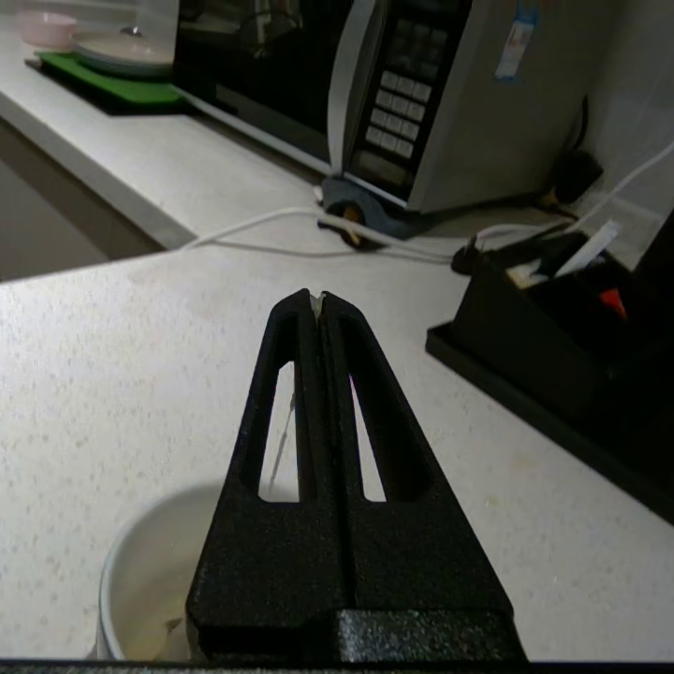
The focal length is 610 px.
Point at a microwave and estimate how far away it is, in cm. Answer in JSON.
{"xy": [414, 95], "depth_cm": 62.9}
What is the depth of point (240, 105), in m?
0.825
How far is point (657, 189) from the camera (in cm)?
79.6
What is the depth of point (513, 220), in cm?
81.3
